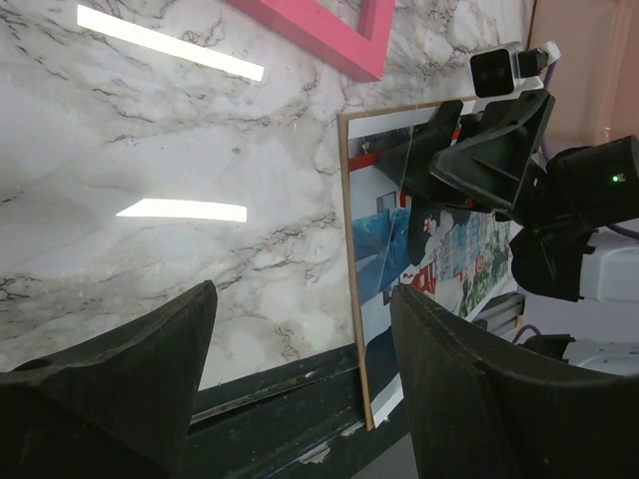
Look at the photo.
Input: is pixel (62,222) more distant from the lens than pixel (163,422)
Output: yes
Input: What's the straight distance from pixel (269,395) over to pixel (62,222)? No need to be exact.
Output: ~19 centimeters
Input: Now determine: pixel (134,148) or pixel (269,395), which is farther from the camera?
Output: pixel (269,395)
Input: Under 10 centimeters from the camera, pixel (84,60)?
Output: no
